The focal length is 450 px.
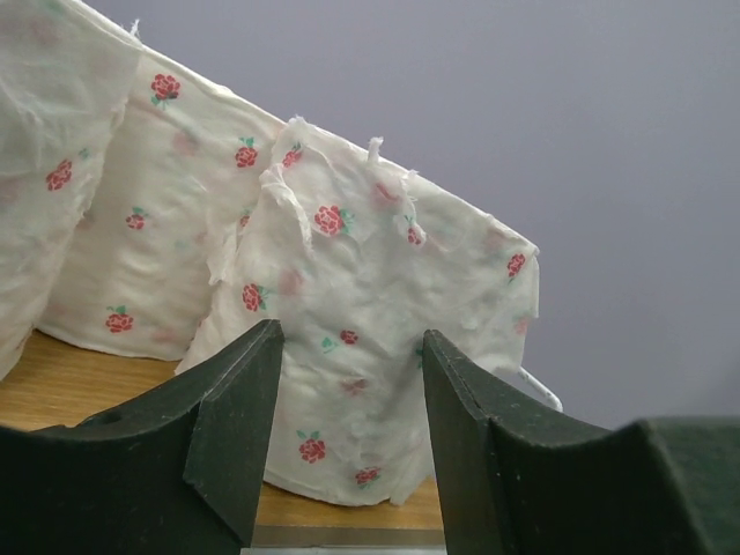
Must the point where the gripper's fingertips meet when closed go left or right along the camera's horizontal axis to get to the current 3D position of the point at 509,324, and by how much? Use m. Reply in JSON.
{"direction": "right", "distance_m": 0.055}

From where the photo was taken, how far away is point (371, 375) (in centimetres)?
14.2

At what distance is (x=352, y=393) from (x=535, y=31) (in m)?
0.370

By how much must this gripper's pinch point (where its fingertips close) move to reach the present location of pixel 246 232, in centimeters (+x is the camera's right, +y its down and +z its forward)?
(-3.8, -3.6, 0.9)

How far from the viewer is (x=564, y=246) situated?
0.442 m

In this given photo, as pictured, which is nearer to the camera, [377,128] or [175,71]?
[175,71]

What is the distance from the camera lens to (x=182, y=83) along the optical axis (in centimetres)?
15.1

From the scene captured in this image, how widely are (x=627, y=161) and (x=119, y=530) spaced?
485 mm

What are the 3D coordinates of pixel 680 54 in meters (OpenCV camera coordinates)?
(0.280, -0.208, 0.408)

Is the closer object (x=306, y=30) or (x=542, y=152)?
(x=306, y=30)

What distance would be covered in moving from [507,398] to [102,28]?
11.5 cm

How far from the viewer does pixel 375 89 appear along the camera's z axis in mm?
367

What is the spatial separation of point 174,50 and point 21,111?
284 mm

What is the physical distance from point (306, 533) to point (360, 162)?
4.77 inches

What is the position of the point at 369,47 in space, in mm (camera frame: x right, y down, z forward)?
(-3, -185, 355)

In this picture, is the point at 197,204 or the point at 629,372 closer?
the point at 197,204

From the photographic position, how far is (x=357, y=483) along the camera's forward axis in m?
0.160

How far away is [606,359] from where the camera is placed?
0.481m

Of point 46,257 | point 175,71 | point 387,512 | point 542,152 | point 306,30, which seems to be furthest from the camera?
point 542,152

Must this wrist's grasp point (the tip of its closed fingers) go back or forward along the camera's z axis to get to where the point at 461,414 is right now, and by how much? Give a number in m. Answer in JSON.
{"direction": "back", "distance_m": 0.060}

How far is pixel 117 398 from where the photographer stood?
6.23 inches

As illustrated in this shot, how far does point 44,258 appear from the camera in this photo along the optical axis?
4.80 inches

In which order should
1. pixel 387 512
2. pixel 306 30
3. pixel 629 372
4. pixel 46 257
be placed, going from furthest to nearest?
pixel 629 372
pixel 306 30
pixel 387 512
pixel 46 257

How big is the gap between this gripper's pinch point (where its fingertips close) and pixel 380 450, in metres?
0.041

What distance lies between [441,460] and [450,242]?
0.200ft

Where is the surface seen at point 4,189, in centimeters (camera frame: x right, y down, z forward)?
(-8.1, -2.1, 9.8)

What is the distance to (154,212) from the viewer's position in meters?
0.165
